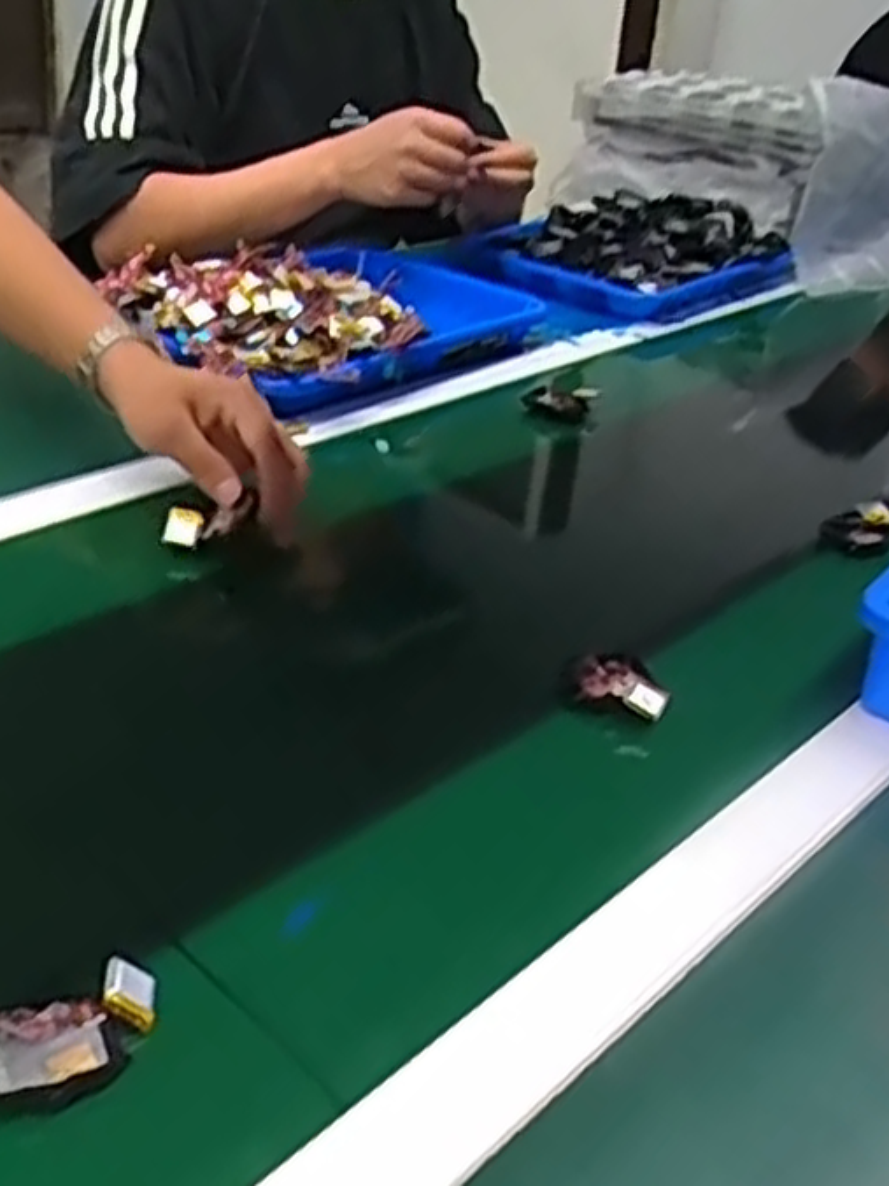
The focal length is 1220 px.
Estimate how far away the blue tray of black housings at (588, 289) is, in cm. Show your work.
Opposite edges: (457, 242), (788, 281)
True size ≈ 35.7 cm
Size in the image = √((788 - 457)² + (281 - 242)²) = 333 px
Distance from the camera = focal length × true size / size in the image = 1220 × 35.7 / 333 = 130.8 cm
